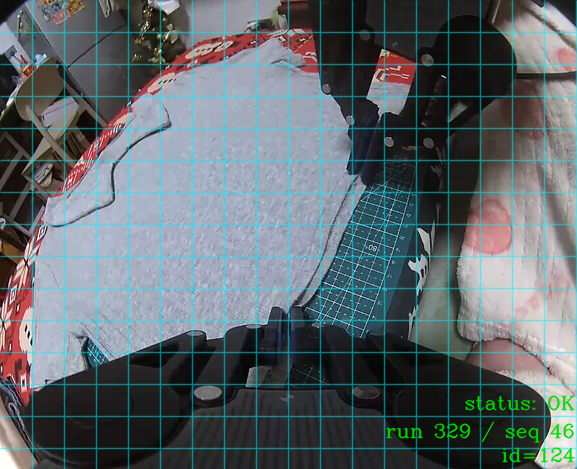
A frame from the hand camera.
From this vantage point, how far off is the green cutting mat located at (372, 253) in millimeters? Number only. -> 176
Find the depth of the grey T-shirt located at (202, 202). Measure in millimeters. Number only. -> 227
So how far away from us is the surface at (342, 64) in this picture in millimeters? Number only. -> 149
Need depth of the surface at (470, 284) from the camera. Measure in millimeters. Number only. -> 143
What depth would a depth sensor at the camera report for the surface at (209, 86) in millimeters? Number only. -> 322
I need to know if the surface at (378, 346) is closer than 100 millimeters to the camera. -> yep
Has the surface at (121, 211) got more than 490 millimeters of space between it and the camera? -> nope
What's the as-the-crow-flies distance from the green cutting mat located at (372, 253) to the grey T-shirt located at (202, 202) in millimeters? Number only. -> 149
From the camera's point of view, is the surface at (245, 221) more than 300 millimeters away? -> nope
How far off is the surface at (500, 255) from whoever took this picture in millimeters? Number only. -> 132
